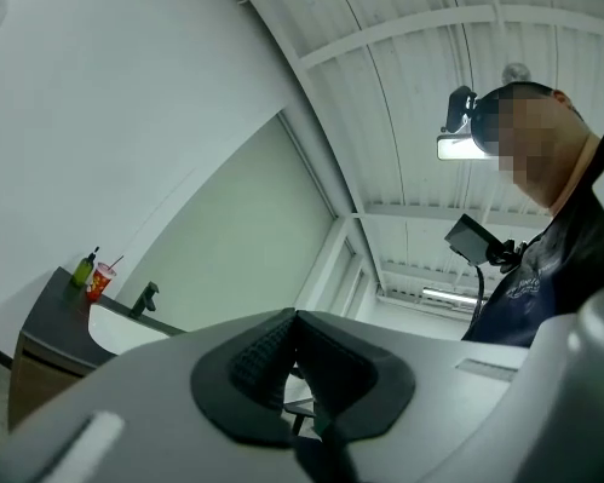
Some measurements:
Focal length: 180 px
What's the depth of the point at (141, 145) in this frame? Roughly 58.3 cm
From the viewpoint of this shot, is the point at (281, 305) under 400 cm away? Yes
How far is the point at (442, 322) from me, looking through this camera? Roughly 347.2 cm
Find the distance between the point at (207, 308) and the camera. Roughly 115.3 cm
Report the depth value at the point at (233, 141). Roughly 94.9 cm
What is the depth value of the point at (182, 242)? Roughly 95.7 cm
